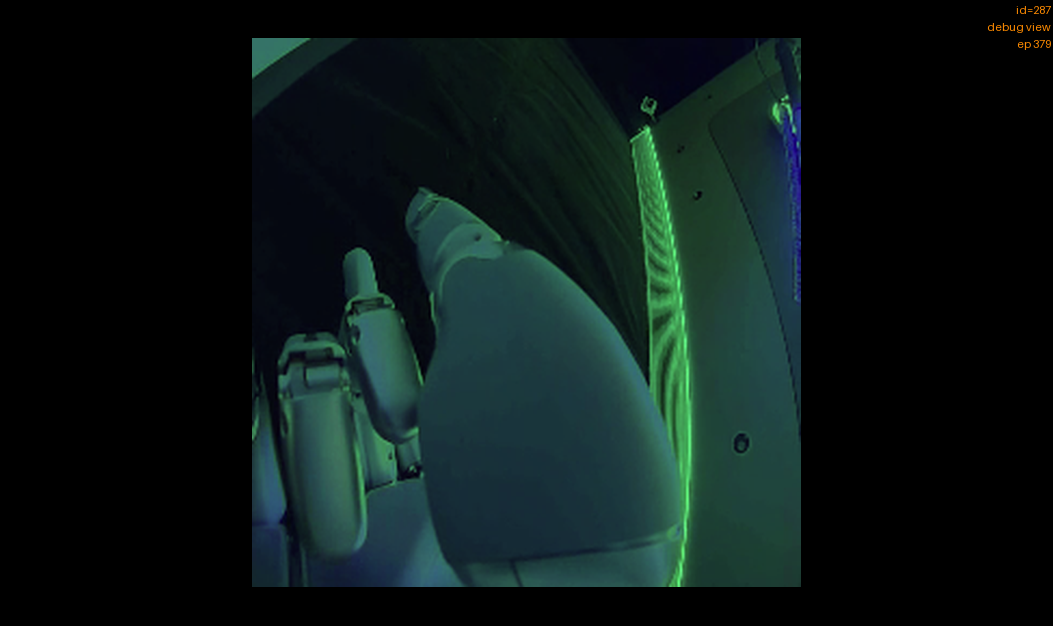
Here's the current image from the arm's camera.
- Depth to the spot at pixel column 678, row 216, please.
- about 6.9 feet
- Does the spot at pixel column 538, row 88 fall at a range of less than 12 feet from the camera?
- yes
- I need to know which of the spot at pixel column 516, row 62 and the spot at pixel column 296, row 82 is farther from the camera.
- the spot at pixel column 516, row 62
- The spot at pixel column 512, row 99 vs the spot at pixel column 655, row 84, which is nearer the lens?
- the spot at pixel column 512, row 99
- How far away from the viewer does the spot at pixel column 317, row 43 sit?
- about 0.7 feet
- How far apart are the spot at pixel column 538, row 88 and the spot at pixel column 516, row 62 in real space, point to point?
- about 0.6 feet
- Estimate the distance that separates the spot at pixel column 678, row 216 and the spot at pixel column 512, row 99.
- about 4.9 feet
